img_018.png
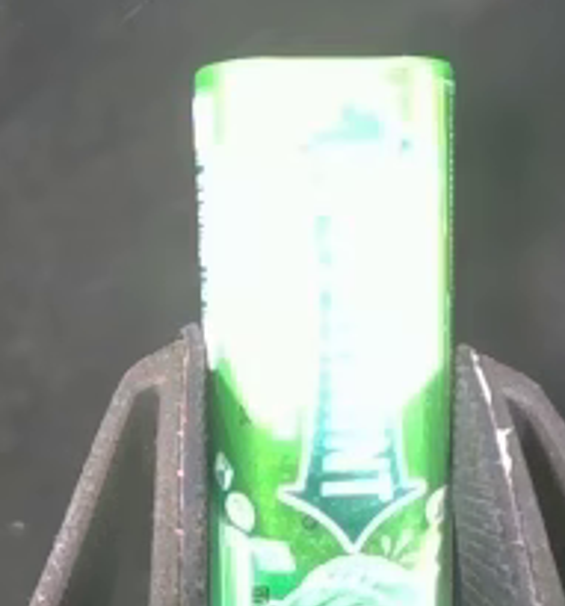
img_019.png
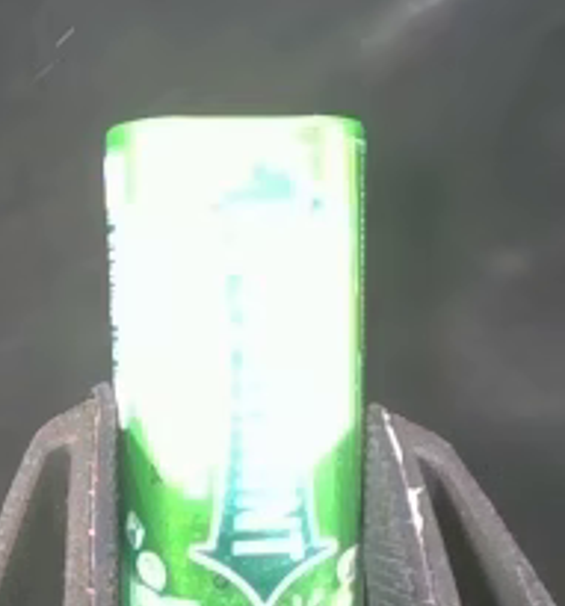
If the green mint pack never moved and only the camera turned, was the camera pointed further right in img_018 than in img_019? no
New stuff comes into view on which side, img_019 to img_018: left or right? left
